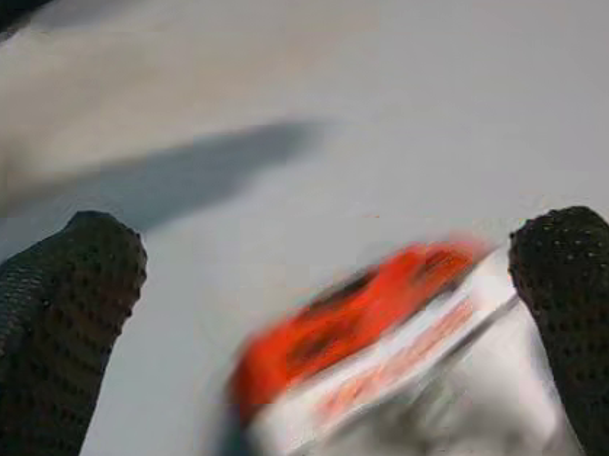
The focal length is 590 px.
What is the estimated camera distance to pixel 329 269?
0.162 metres

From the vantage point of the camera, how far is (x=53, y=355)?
0.230 ft

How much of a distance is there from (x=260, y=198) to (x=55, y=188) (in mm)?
85

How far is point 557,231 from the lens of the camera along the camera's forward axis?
9.2cm

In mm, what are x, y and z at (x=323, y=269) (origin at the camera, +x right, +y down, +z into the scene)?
(5, 11, 162)

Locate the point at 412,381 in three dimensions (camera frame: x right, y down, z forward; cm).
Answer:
(2.2, 3.2, 12.5)

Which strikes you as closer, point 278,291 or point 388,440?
point 388,440

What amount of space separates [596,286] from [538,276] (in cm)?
1.5

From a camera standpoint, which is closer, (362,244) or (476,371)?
(476,371)

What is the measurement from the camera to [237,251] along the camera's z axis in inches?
6.78

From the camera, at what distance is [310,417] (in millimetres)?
124

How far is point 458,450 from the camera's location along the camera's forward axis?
115 millimetres

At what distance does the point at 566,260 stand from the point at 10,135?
0.798 feet

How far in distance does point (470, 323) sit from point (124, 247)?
7.6 cm

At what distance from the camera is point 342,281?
160 millimetres

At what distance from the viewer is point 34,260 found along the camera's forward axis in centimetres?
7.4

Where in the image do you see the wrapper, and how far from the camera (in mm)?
(403, 385), 125 mm

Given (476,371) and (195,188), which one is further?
(195,188)
